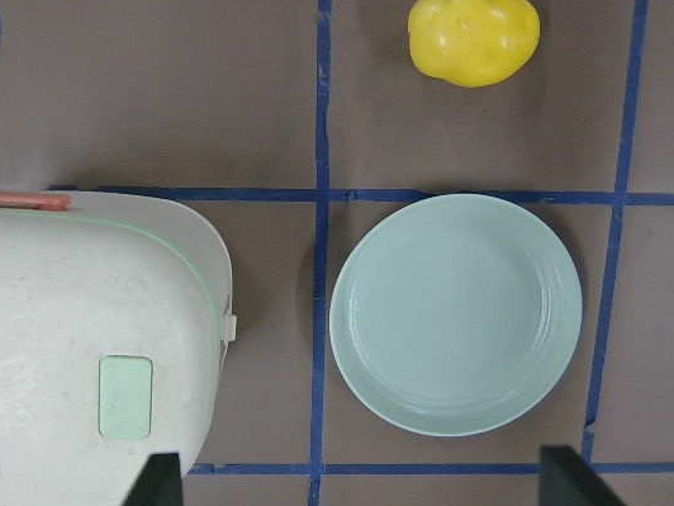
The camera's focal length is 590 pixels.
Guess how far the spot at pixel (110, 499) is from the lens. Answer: around 0.305 m
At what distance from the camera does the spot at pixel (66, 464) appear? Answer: around 0.297 m
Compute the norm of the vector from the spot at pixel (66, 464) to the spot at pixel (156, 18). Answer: around 0.312 m
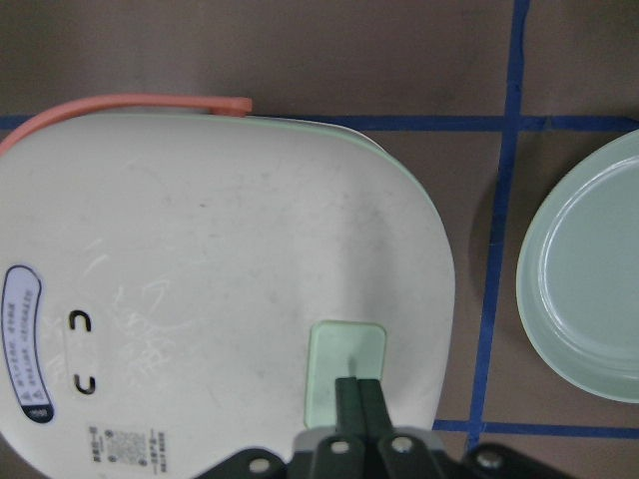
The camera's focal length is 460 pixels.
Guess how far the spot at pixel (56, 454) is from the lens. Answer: around 0.179 m
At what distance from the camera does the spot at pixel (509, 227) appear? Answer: around 0.329 m
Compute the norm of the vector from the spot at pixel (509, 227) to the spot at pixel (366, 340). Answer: around 0.212 m
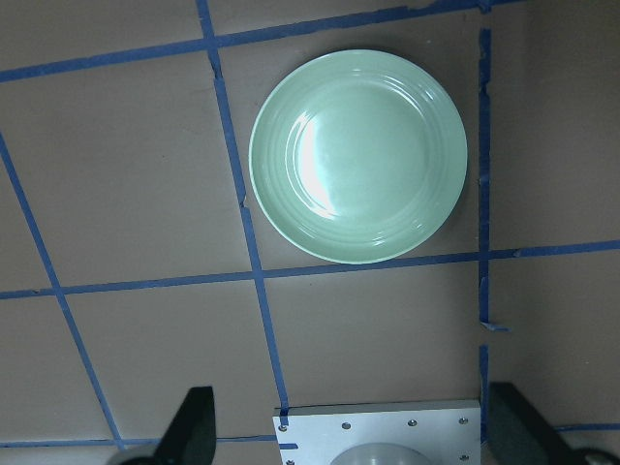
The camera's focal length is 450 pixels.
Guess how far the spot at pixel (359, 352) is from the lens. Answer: around 0.527 m
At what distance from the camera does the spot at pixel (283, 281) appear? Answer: around 0.499 m
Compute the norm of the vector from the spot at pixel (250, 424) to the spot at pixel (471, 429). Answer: around 0.277 m
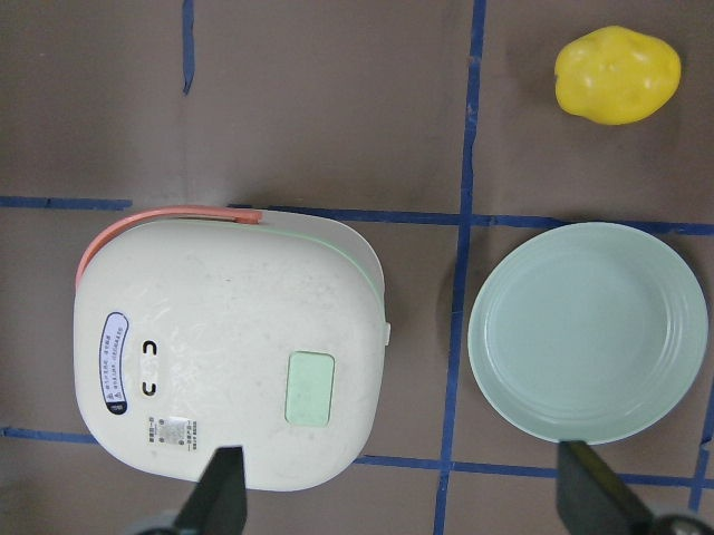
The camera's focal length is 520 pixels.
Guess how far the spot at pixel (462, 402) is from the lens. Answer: around 0.490 m
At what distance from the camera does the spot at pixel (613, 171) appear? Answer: around 0.437 m
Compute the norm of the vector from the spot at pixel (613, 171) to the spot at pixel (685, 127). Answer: around 0.066 m
